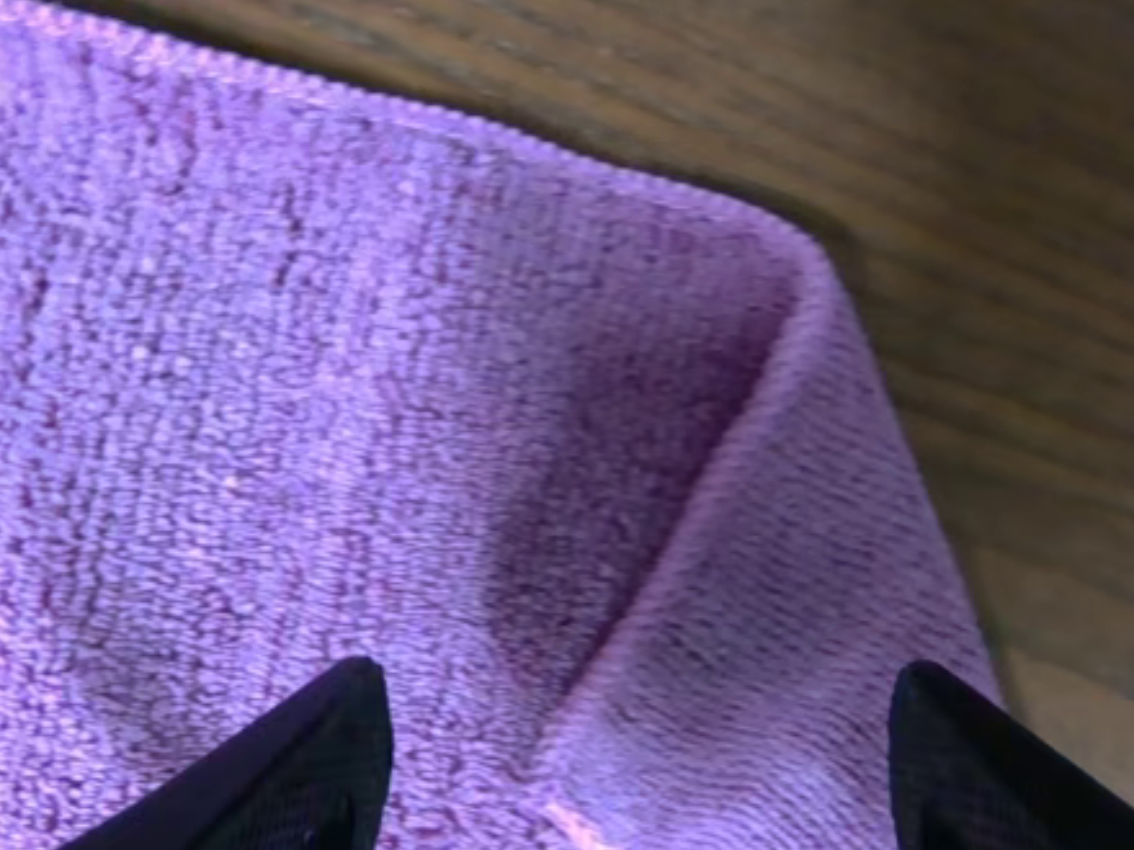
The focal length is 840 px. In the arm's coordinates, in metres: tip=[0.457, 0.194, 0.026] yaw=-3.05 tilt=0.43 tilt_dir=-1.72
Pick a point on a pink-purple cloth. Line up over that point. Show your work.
Pink-purple cloth: pixel (315, 379)
Going straight down, the gripper lands at: (610, 653)
Offset right in the picture ≈ -0.044 m
Offset up in the picture ≈ 0.040 m
Picture right, in the arm's axes = (cos(yaw), sin(yaw)) = (cos(-3.05), sin(-3.05)) = (-0.996, -0.091)
Picture up, in the arm's axes = (-sin(yaw), cos(yaw)) = (0.091, -0.996)
Move = offset right × picture right + offset up × picture up = -0.044 × (-0.996, -0.091) + 0.040 × (0.091, -0.996) = (0.047, -0.036) m
New position = tip + move = (0.457, 0.194) + (0.047, -0.036) = (0.504, 0.158) m
Length of the move = √(0.047² + (-0.036)²) = 0.059 m
Already lined up (within 0.02 m)? 0.059 ≥ 0.02, so no
